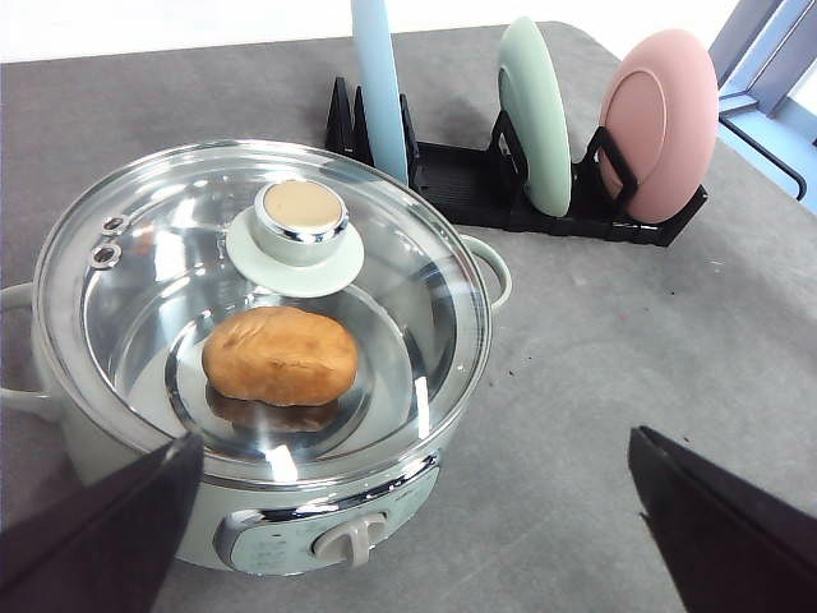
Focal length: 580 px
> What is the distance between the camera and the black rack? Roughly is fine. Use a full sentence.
The distance between the lens and the black rack is 66 cm.
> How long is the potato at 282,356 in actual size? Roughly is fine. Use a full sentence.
The length of the potato at 282,356 is about 9 cm.
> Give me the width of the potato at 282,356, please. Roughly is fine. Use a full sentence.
The potato at 282,356 is approximately 6 cm in width.
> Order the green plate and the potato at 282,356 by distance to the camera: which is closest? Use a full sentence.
Out of the green plate and the potato at 282,356, closest to the camera is the potato.
